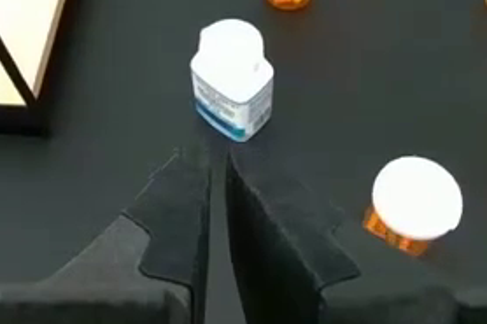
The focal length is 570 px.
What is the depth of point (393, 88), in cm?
41.6
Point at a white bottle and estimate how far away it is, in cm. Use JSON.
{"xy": [232, 77], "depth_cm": 35.0}
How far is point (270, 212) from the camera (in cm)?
7.7
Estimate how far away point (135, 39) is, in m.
0.467
